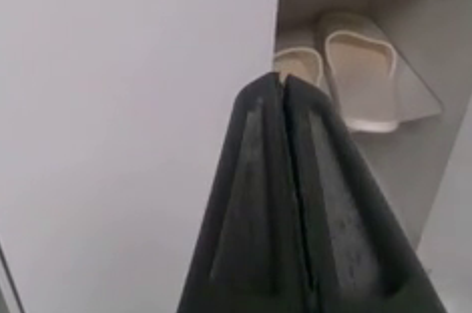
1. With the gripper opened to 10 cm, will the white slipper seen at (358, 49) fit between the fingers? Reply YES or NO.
YES
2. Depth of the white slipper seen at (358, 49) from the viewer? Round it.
The depth of the white slipper seen at (358, 49) is 0.78 m.
